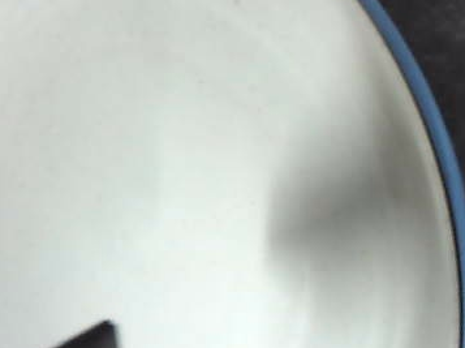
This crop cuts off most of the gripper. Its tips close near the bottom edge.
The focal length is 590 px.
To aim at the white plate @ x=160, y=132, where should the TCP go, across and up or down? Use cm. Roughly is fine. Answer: The sideways and vertical offset from the gripper's axis to the white plate is 5 cm to the left and 3 cm up.
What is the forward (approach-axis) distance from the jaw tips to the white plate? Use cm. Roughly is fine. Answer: The along-axis distance from the fingertips to the white plate works out to 6 cm.
